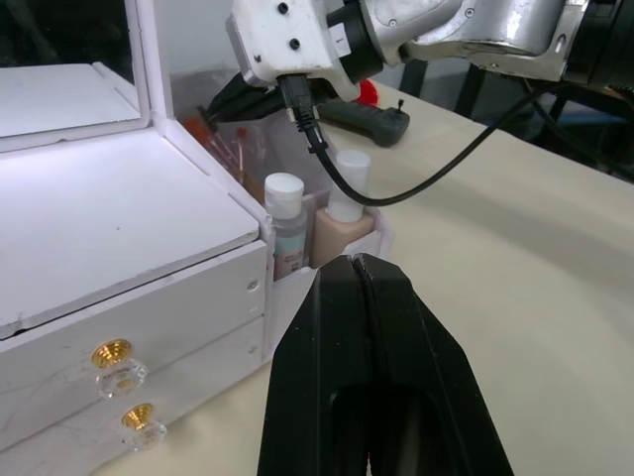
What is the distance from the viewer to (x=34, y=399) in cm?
14.9

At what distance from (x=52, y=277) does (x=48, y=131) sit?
121 mm

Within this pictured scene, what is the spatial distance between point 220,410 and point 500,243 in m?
0.323

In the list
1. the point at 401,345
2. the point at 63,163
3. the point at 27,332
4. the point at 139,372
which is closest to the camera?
the point at 401,345

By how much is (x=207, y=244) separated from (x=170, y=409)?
0.339 ft

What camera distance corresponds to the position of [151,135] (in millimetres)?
251

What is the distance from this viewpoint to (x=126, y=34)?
0.230 meters

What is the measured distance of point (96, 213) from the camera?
0.608 ft

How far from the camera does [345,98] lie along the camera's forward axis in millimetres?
267

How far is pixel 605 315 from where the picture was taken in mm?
341

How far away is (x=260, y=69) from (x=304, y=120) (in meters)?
0.037

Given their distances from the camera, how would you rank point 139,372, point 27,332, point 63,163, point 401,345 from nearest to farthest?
point 401,345
point 27,332
point 139,372
point 63,163

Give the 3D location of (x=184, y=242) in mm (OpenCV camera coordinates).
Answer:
(-59, 3, 175)

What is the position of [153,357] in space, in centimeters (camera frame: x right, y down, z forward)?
(-7.6, 5.7, 18.0)

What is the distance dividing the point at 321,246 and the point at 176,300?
0.430 feet

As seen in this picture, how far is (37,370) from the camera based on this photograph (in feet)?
0.468

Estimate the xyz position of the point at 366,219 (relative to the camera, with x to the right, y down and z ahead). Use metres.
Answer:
(0.036, -0.011, 0.285)

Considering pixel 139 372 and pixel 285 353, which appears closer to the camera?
pixel 285 353

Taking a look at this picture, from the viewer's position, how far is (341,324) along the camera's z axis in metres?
0.068

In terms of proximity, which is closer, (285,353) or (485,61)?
(285,353)

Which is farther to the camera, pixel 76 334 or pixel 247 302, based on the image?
pixel 247 302

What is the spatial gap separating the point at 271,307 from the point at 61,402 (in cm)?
11.2

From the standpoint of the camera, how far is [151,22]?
0.219 m
